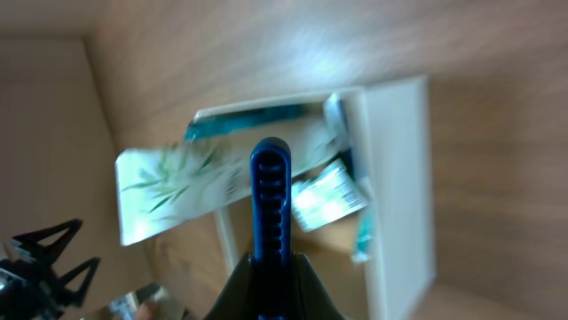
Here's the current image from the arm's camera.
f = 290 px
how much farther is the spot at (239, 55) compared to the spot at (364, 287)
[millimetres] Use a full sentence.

The offset in depth of the spot at (239, 55) relative to the spot at (364, 287) is 88 millimetres.

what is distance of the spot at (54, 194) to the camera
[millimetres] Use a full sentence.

The spot at (54, 194) appears at a camera distance of 764 millimetres.

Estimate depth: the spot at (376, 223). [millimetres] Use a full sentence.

The spot at (376, 223) appears at a camera distance of 180 millimetres.

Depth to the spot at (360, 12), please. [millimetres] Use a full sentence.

The spot at (360, 12) appears at a camera distance of 250 millimetres.

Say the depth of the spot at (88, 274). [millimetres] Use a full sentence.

The depth of the spot at (88, 274) is 475 millimetres.

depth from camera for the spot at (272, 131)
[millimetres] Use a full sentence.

The camera depth at the spot at (272, 131) is 215 millimetres.

